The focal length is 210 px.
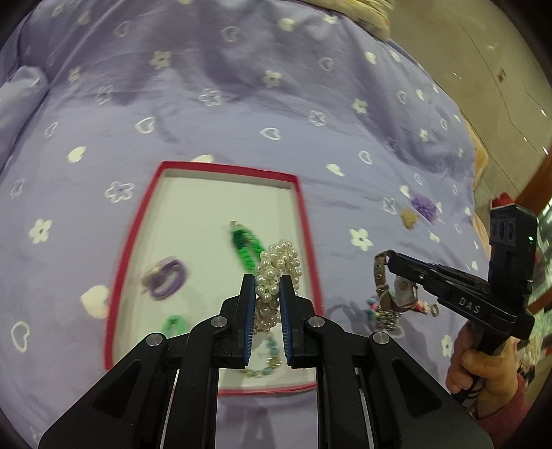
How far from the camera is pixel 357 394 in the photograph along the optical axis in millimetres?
42

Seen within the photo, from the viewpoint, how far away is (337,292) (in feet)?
0.827

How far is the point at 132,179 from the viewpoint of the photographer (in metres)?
0.264

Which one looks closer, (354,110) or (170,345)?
(170,345)

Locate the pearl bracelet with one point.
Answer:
(276, 269)

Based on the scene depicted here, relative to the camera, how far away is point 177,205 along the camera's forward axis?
0.273 metres

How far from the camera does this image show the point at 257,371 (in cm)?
17.5

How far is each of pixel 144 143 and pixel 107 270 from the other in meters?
0.223

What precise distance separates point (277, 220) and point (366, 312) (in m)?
0.178

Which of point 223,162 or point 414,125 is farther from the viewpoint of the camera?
point 414,125

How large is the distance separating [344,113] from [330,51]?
0.170 metres

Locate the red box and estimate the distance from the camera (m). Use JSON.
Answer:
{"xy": [303, 221], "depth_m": 0.280}

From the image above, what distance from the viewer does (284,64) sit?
371 millimetres

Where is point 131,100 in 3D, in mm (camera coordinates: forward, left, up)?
(303, 265, 250)

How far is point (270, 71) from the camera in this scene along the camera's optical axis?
0.370 metres

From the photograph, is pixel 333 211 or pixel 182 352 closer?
pixel 182 352

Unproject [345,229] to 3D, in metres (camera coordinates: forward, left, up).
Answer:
(0.322, -0.126, -0.003)

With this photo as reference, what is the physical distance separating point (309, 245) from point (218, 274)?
0.113 m

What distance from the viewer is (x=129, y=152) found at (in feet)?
0.929
